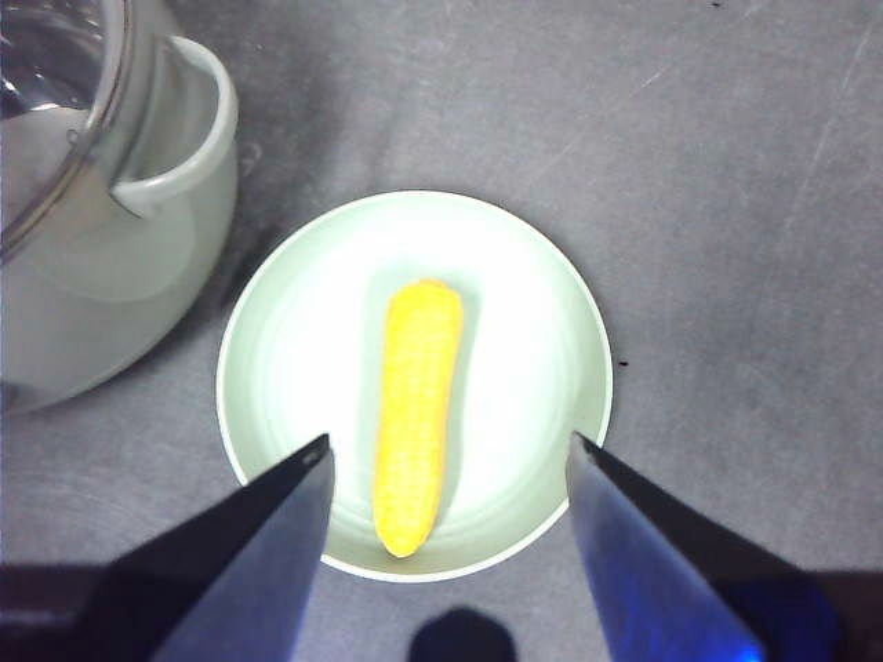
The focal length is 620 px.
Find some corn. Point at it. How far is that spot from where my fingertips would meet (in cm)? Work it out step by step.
Where the fingertips would meet: pixel (457, 478), depth: about 12.3 cm
Corn: pixel (424, 316), depth: about 30.4 cm
Ahead = object depth - fingertip depth = 30.4 - 12.3 = 18.1 cm
Right of the fingertips: about -1.5 cm
Down from the fingertips: about -3.6 cm
Straight-line distance = sqrt(ahead^2 + right^2 + down^2) = sqrt(18.1^2 + (-1.5)^2 + (-3.6)^2) = 18.5 cm
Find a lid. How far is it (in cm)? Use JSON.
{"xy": [60, 44], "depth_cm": 32.1}
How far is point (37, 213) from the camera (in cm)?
21.4
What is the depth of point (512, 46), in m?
0.39
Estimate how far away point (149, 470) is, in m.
0.33
